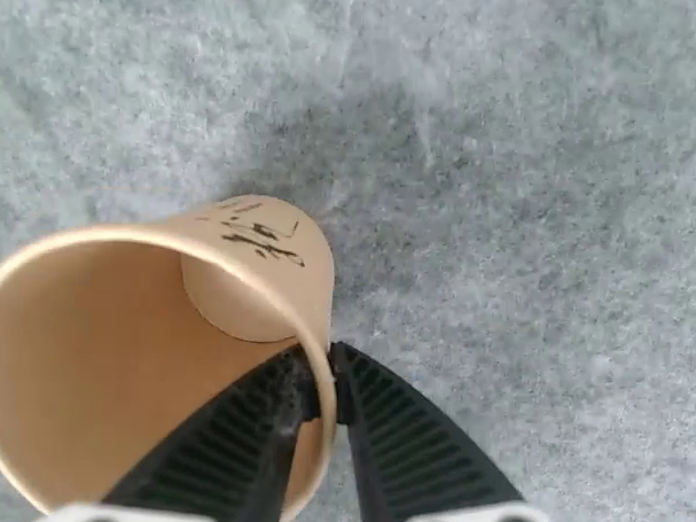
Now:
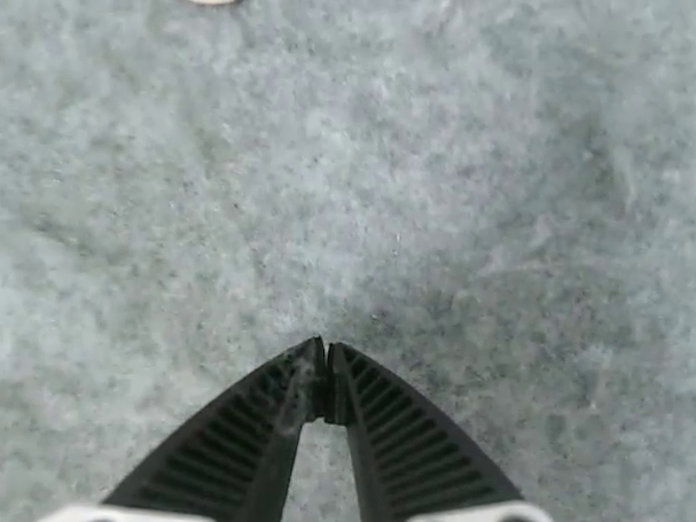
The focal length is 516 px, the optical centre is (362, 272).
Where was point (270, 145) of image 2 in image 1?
[91, 98]
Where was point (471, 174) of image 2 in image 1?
[285, 133]
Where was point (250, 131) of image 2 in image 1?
[71, 84]
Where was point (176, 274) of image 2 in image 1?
[19, 216]
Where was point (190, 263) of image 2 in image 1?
[31, 206]
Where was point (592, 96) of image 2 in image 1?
[405, 59]
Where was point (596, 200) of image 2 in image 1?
[399, 162]
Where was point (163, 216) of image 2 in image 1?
[1, 164]
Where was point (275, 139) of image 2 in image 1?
[96, 93]
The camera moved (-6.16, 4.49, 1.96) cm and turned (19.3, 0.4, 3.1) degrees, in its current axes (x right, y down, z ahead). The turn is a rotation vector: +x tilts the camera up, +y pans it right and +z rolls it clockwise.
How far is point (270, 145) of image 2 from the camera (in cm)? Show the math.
In image 1: (91, 98)
Lens distortion: small
With the camera's turn undone = (91, 98) rotated by (-19.3, -0.4, -3.1) degrees = (96, 292)
Shift in x = 96 - 270 = -174 px
Pixels from centre = 96 - 362 = -266 px
Depth = (focal length · move right - pixels from centre · move ahead) / shift = (516 · (-6.16) - (-266) · 1.96) / (-174) = (-3178.56 - (-521.36)) / (-174) = -2657.2 / (-174) = 15.3 cm
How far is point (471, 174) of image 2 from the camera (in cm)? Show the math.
In image 1: (285, 133)
Lens distortion: small
With the camera's turn undone = (285, 133) rotated by (-19.3, -0.4, -3.1) degrees = (281, 314)
Shift in x = 281 - 471 = -190 px
Pixels from centre = 281 - 362 = -81 px
Depth = (focal length · move right - pixels from centre · move ahead) / shift = (516 · (-6.16) - (-81) · 1.96) / (-190) = (-3178.56 - (-158.76)) / (-190) = -3019.8 / (-190) = 15.9 cm
